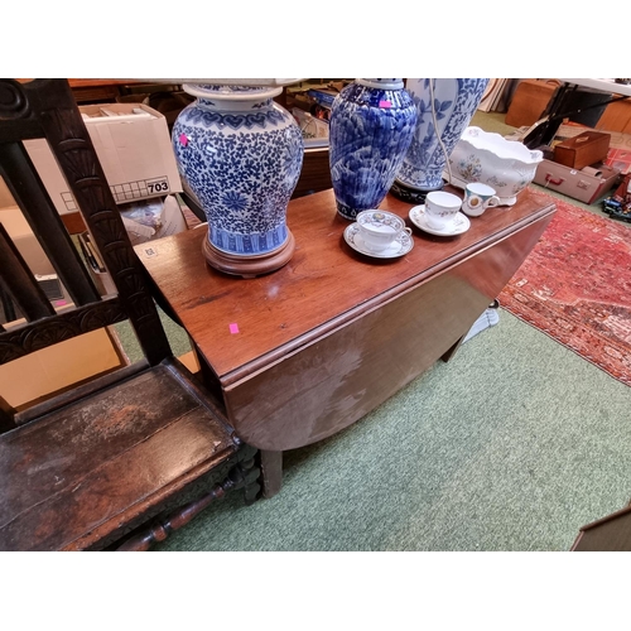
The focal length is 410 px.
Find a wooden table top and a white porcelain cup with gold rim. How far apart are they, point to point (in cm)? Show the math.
Wooden table top: pixel (306, 279), depth ~ 82.6 cm
White porcelain cup with gold rim: pixel (380, 229), depth ~ 85.8 cm
Offset in the image plane ~ 19.1 cm
Depth offset = 85.8 - 82.6 = 3.2 cm
Distance = sqrt(offset in the image plane**2 + depth offset**2) = sqrt(19.1**2 + 3.2**2) = 19.4 cm
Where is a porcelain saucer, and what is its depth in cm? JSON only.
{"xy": [386, 253], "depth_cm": 87.9}
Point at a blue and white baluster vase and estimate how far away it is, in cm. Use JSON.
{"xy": [240, 173], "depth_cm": 66.0}
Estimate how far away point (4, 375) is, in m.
1.17
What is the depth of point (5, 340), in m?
0.75
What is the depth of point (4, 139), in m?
0.61
